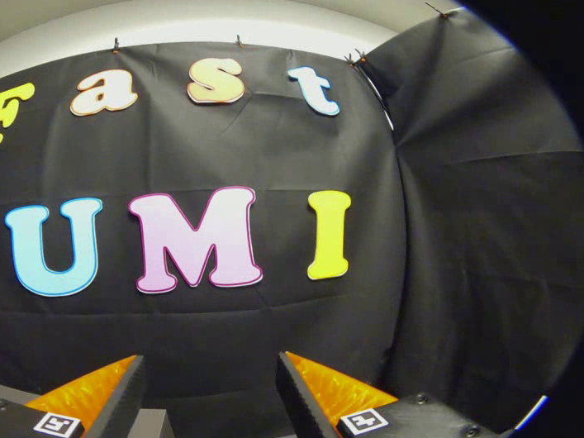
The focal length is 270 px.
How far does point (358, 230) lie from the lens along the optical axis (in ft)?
2.924

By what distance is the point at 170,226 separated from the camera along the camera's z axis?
2.182 feet

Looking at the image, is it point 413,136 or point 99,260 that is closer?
point 99,260

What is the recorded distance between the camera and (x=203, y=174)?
2.354ft

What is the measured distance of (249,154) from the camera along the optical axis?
0.775 metres

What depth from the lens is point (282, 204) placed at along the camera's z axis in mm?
795

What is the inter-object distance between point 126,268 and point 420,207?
3.339 feet

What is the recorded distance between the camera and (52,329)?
1.543 ft

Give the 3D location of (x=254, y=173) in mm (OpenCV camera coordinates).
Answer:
(-107, -153, 773)

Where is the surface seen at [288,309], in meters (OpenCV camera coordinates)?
(0.001, 0.307, 0.759)

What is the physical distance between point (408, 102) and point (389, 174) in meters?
0.362

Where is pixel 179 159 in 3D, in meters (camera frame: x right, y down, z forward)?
(-0.309, -0.204, 0.697)

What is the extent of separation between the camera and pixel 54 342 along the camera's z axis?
1.521 ft

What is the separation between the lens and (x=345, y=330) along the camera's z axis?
32.39 inches

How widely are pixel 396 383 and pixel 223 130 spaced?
1.264m

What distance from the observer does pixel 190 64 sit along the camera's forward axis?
0.735m

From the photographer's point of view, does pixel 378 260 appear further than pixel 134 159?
Yes

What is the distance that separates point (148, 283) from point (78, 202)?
343 mm

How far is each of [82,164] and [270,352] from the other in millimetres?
872

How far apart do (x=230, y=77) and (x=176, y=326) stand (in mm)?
934

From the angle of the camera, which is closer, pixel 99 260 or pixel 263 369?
pixel 99 260
